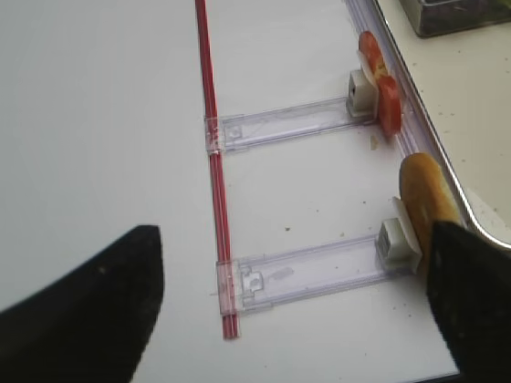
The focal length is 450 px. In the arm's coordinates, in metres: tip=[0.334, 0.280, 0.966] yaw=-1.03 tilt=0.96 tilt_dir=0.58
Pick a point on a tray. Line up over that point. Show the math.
Tray: at (471, 80)
Where the gripper would land: (308, 368)
Error right in the picture ≈ 0.158 m
Error up in the picture ≈ 0.240 m
Picture right, in the arm's axes = (cos(yaw), sin(yaw)) = (cos(-1.03), sin(-1.03)) = (0.515, -0.857)
Picture up, in the arm's axes = (-sin(yaw), cos(yaw)) = (0.857, 0.515)
Move = error right × picture right + error up × picture up = 0.158 × (0.515, -0.857) + 0.240 × (0.857, 0.515) = (0.287, -0.012) m
New position = tip + move = (0.334, 0.280) + (0.287, -0.012) = (0.621, 0.268) m
Distance to move = √(0.287² + (-0.012)²) = 0.287 m
Lined up to begin with (within 0.02 m)? 0.287 ≥ 0.02, so no
